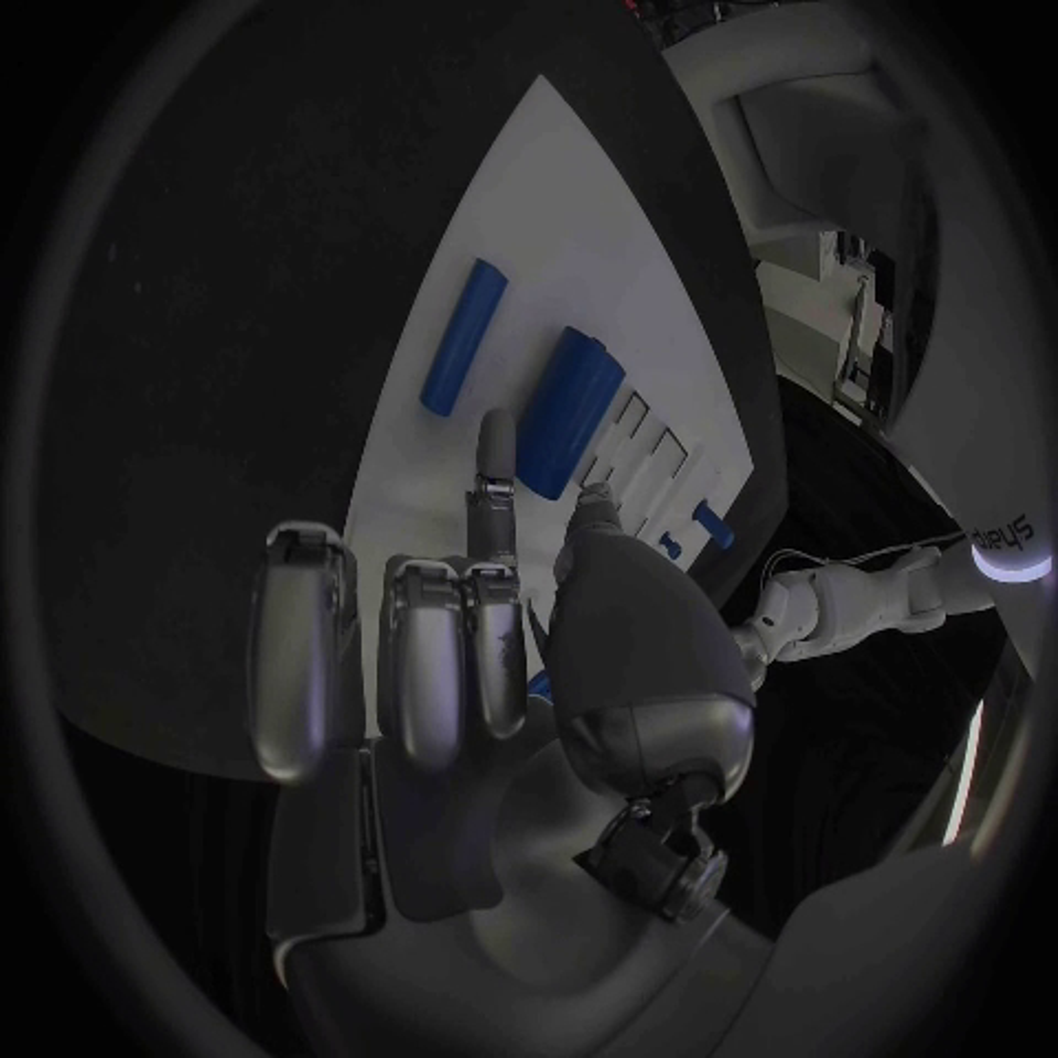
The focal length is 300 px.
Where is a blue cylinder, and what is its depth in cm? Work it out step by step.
Pixel: (583, 380)
Endpoints: (531, 399), (594, 431)
Apparent size = sqrt((594 - 531)^2 + (431 - 399)^2) = 71 px
Actual size: about 3.0 cm
Distance from the camera = focal length * actual size / apparent size = 300 * 3.0 / 71 = 12.7 cm
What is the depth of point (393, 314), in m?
0.101
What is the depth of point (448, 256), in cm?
9.6
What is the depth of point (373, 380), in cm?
11.0
